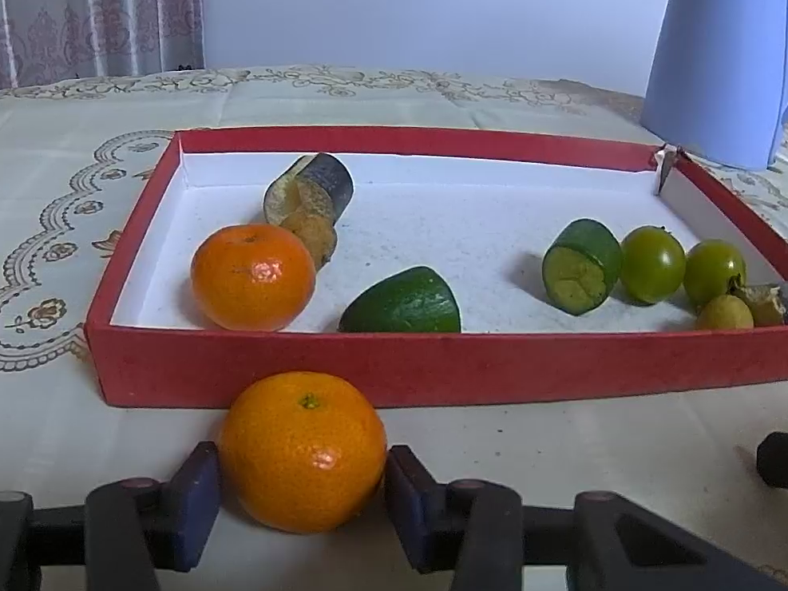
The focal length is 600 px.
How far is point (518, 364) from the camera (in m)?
0.176
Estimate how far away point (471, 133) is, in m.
0.324
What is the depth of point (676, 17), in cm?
43.1
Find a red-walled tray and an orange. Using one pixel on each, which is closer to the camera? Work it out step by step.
Red-walled tray: at (178, 363), depth ~ 17.5 cm
Orange: at (302, 439), depth ~ 13.1 cm
Comparison: 13.1 < 17.5
Closer to the camera: orange
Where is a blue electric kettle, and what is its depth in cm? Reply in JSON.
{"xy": [719, 89], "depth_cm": 41.9}
